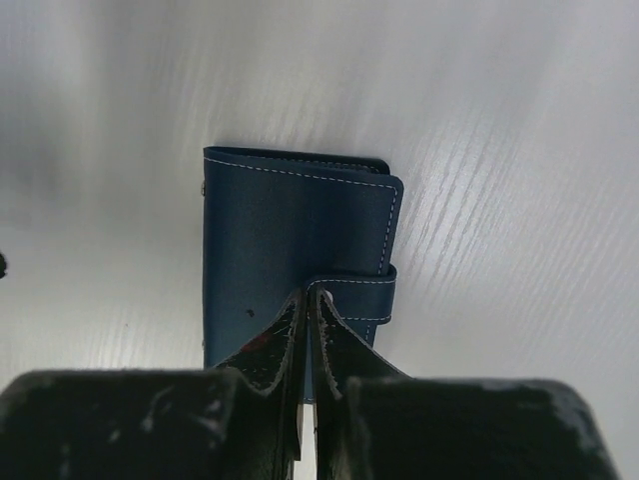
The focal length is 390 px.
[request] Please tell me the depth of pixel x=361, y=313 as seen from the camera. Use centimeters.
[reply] Approx. 16.1 cm.
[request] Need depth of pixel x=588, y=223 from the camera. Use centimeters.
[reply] Approx. 15.7 cm.
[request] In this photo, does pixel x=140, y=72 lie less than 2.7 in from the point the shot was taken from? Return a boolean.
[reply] False
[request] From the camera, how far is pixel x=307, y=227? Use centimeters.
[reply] Approx. 15.1 cm.
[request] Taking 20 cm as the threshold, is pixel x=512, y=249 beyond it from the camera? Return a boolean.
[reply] False
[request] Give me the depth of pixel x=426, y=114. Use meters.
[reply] Approx. 0.150 m.
